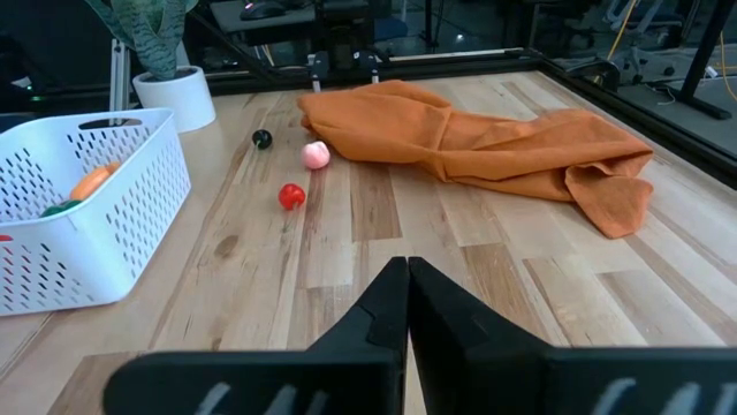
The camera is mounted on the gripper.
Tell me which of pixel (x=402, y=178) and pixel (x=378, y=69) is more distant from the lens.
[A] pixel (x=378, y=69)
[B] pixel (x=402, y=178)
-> [A]
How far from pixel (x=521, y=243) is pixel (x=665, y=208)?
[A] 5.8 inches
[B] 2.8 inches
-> [A]
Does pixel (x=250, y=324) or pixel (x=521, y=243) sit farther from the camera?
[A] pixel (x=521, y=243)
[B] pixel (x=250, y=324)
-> [A]
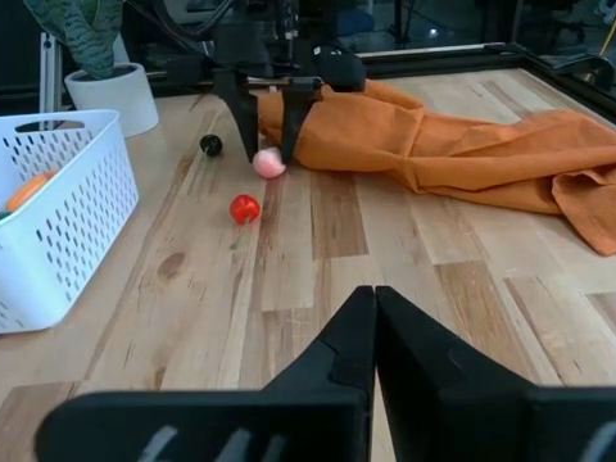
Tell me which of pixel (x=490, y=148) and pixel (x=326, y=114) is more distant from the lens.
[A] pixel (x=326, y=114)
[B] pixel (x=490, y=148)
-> [A]
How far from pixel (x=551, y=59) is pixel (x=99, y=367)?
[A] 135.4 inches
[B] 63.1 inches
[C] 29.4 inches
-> [C]
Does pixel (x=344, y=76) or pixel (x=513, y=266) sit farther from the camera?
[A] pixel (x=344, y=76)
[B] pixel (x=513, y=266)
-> [A]
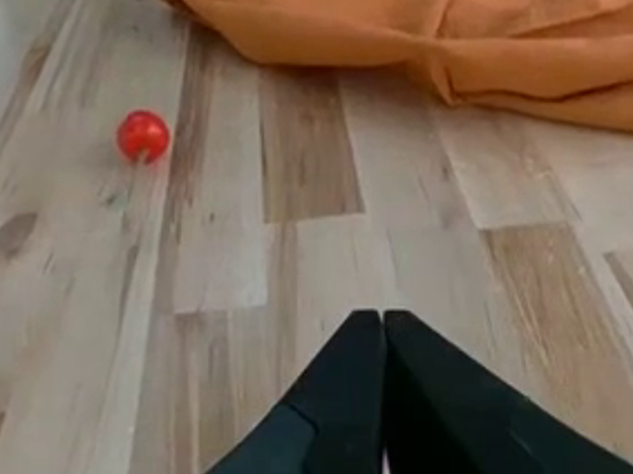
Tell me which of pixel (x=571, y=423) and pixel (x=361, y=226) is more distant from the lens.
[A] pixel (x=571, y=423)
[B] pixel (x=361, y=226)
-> [B]
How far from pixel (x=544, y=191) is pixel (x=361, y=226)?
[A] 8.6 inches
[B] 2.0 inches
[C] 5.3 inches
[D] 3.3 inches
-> [D]
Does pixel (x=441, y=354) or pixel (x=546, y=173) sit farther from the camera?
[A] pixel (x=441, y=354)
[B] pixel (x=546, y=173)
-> [B]
